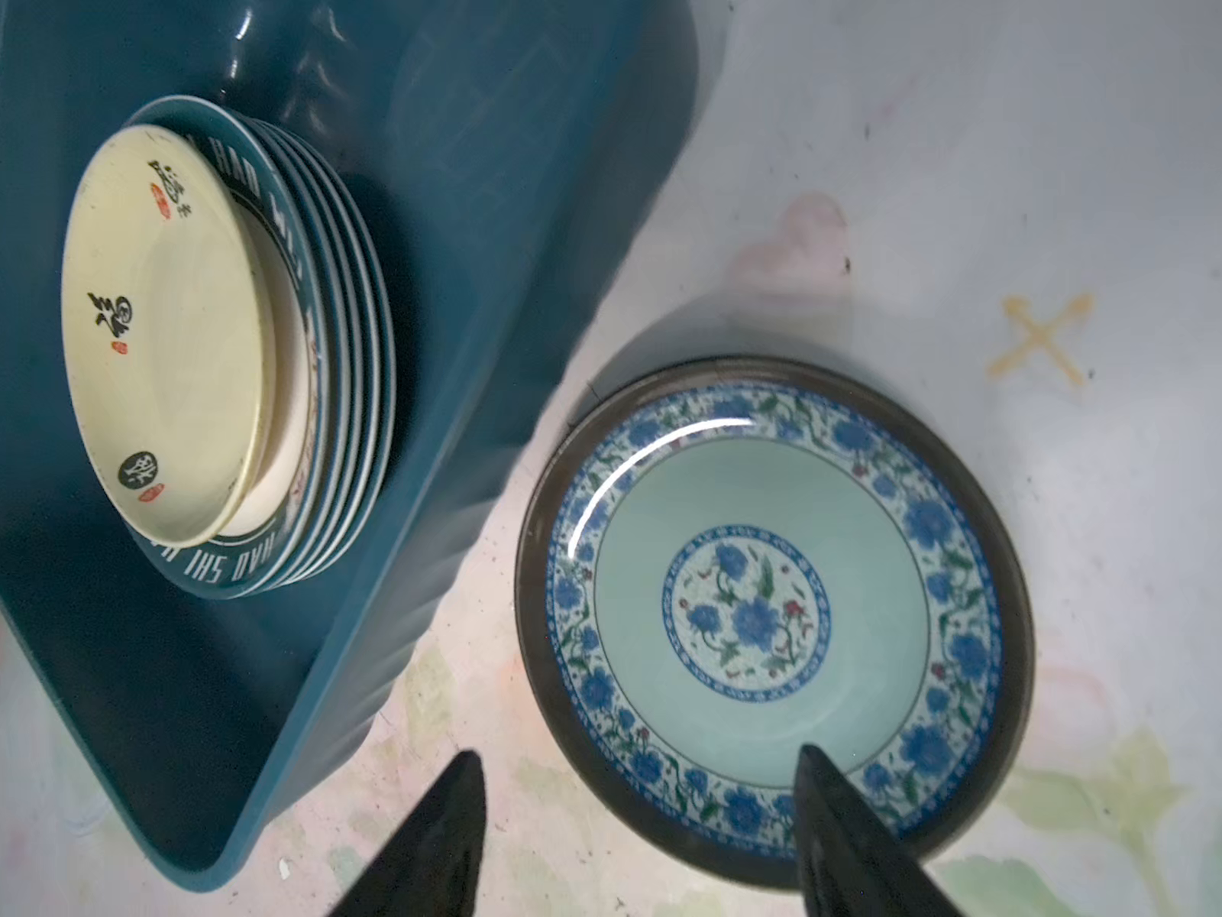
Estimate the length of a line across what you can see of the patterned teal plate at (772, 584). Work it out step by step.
Actual span ≈ 15.2 cm
Opposite edges: (531, 676), (1015, 559)
Span in pixels = √((1015 − 531)² + (676 − 559)²) = 498 px
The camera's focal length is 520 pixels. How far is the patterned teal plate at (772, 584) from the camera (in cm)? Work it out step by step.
Distance = focal length × actual span ÷ span in pixels = 520 × 15.2 ÷ 498 = 15.9 cm
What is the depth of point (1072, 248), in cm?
12.9
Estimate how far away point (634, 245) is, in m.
0.175
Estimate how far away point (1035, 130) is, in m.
0.130
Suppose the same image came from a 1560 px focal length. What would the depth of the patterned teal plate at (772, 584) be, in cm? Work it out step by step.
Distance = focal length × actual span ÷ span in pixels = 1560 × 15.2 ÷ 498 = 47.6 cm
